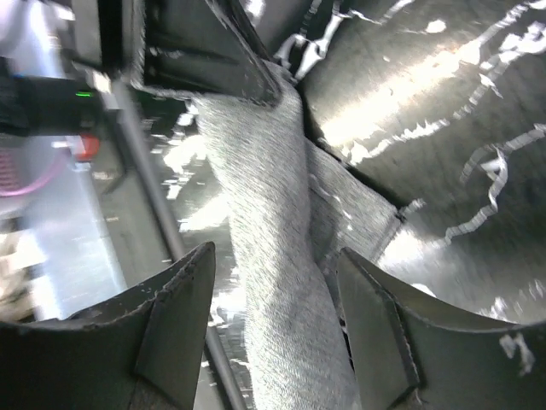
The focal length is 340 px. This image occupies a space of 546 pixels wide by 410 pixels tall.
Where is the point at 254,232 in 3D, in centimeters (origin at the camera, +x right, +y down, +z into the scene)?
(-1.3, 1.4, 19.7)

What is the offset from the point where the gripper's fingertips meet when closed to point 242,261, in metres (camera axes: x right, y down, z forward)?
(-0.019, 0.013, 0.055)

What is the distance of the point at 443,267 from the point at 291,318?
8.6cm

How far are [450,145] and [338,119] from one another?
0.211ft

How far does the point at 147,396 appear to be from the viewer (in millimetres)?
76

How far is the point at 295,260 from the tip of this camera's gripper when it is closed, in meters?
0.046

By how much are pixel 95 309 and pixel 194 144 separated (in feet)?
0.741

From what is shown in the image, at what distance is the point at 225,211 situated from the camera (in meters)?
0.278

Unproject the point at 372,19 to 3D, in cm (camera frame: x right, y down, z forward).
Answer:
(5.1, -10.0, 17.5)

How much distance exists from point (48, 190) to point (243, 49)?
21.33 inches

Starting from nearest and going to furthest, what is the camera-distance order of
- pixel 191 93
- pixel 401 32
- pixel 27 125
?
pixel 401 32
pixel 191 93
pixel 27 125

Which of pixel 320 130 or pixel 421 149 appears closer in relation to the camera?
pixel 421 149

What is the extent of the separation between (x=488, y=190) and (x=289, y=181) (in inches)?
3.94

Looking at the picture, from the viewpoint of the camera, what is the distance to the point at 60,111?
34.9 centimetres

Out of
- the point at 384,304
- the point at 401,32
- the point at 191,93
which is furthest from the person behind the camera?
the point at 191,93

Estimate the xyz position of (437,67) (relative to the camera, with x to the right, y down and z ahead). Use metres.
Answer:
(0.078, -0.068, 0.160)

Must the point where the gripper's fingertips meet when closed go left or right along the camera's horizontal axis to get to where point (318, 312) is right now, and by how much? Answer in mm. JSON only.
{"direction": "right", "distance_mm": 26}

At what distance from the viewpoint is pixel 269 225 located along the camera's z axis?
0.192m

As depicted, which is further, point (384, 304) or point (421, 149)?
point (421, 149)

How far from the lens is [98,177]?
40.9cm

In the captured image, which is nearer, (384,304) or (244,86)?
(384,304)

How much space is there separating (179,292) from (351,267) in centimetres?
6.0

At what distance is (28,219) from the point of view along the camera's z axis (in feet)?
2.191

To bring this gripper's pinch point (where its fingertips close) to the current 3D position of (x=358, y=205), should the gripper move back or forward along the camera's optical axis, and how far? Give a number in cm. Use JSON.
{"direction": "forward", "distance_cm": 4.8}

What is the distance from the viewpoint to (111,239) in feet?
1.382

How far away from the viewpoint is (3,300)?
86.5 centimetres

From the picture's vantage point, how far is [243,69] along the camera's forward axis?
180 mm
